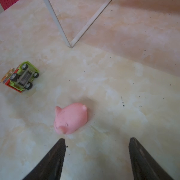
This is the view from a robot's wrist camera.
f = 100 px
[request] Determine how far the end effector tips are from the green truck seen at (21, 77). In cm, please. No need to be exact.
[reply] 16 cm
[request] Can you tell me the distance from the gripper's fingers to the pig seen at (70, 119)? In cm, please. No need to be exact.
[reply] 5 cm
